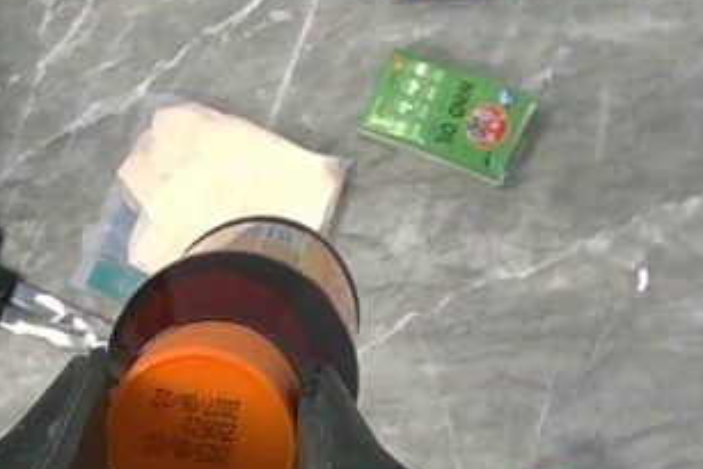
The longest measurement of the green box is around 57 millimetres.
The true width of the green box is 35 millimetres.
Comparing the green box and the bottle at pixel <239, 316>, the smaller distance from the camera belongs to the bottle.
